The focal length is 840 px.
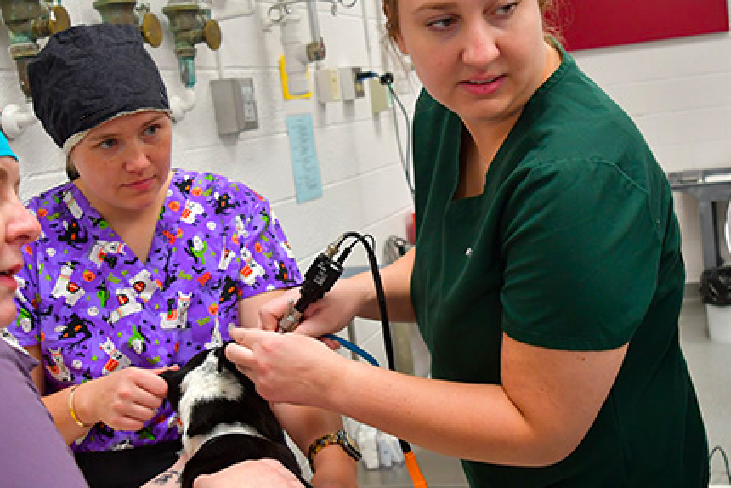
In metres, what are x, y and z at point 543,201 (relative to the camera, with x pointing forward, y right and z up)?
(1.04, 0.22, 0.05)

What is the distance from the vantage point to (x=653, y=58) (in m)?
5.22

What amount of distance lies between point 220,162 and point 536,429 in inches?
67.5

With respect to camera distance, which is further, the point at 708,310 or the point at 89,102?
the point at 708,310

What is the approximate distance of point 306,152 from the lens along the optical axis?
10.1 feet

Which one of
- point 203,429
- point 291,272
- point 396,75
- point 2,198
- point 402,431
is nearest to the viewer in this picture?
point 2,198

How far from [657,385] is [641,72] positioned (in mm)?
4447

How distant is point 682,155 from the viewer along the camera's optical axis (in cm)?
526

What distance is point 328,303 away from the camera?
1462 mm

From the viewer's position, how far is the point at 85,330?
4.94 ft

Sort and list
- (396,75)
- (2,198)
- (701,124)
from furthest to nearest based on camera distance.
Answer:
(701,124), (396,75), (2,198)

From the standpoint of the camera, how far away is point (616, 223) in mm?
1017

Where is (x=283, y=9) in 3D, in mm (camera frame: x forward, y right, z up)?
(2943, -285, 817)

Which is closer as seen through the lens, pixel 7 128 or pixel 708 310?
pixel 7 128

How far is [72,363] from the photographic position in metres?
1.49

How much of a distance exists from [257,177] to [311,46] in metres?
0.57

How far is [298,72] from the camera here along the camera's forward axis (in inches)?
121

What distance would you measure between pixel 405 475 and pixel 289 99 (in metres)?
1.36

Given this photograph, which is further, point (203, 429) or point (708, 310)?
point (708, 310)

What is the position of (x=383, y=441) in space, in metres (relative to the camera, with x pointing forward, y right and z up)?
(2.92, 0.06, -0.68)

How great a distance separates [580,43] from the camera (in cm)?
533

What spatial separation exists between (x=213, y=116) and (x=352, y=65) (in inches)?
48.8

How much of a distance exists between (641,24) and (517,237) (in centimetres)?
459
